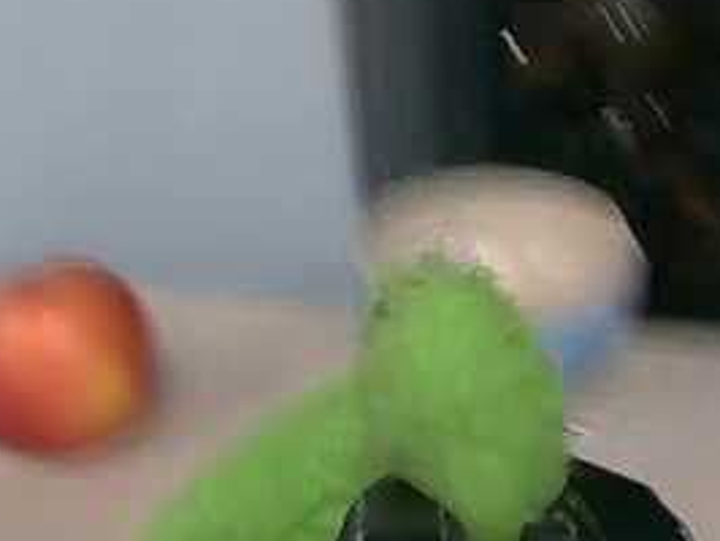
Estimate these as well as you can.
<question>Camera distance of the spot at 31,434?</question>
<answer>About 17.8 inches.</answer>
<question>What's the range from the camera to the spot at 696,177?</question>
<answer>About 34.5 inches.</answer>
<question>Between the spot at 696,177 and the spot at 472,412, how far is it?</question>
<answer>About 33.2 inches.</answer>
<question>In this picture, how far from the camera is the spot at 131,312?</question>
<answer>About 18.4 inches.</answer>
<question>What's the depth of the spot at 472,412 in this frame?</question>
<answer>About 3.2 inches.</answer>
